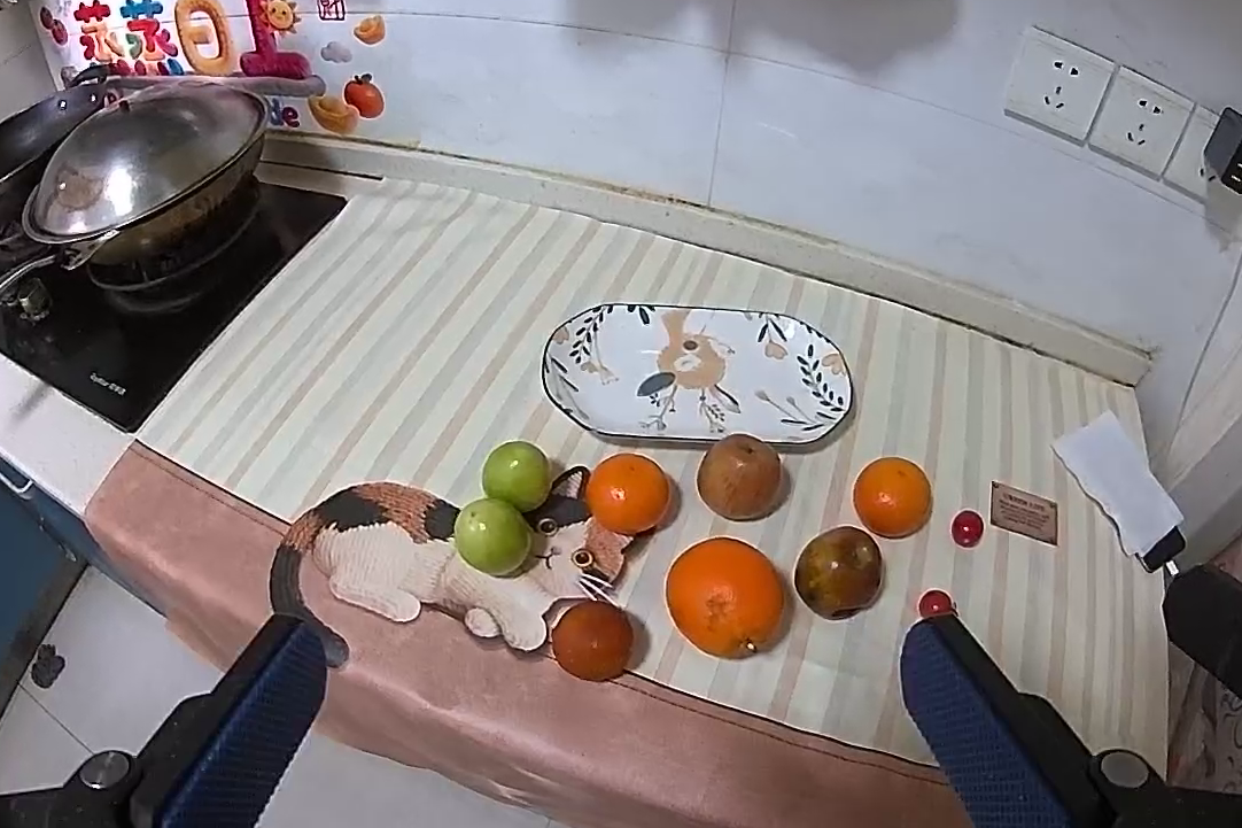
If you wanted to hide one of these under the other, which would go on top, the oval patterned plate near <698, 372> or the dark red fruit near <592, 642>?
the oval patterned plate

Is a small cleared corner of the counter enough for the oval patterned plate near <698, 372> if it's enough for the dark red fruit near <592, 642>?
no

